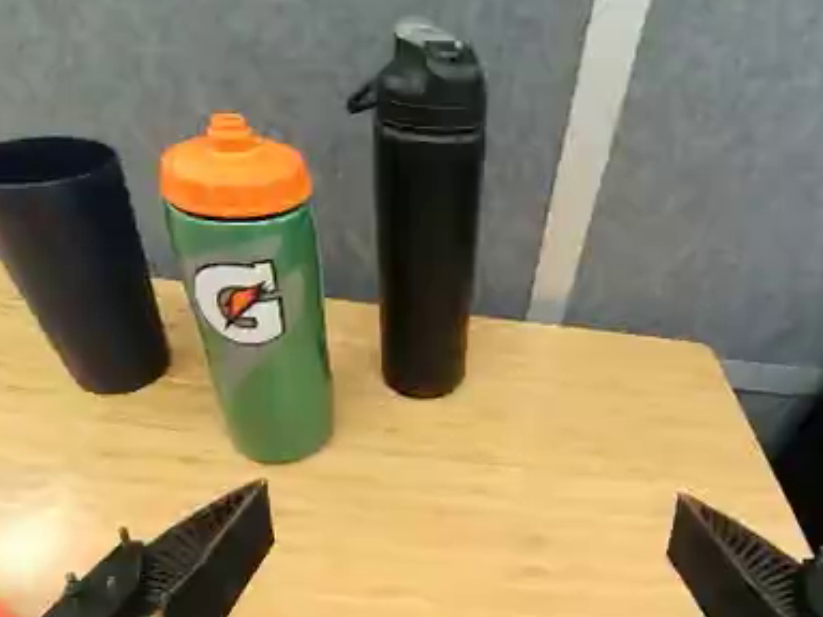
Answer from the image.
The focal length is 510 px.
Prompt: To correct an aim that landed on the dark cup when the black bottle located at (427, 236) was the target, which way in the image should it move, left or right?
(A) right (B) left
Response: A

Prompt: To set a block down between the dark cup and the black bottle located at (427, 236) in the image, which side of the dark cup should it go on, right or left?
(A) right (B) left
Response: A

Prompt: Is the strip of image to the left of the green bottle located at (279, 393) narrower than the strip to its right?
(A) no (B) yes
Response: B

